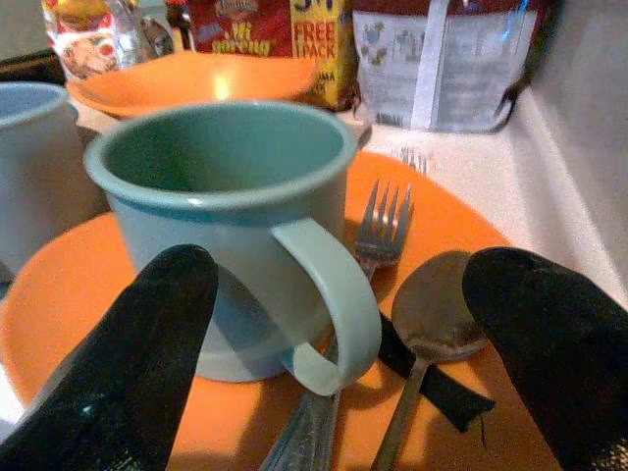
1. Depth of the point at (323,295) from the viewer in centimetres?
9.1 cm
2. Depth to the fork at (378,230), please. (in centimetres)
21.1 cm
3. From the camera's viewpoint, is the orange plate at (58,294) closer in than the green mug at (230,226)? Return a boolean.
false
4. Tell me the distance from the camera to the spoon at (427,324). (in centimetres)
15.2 cm
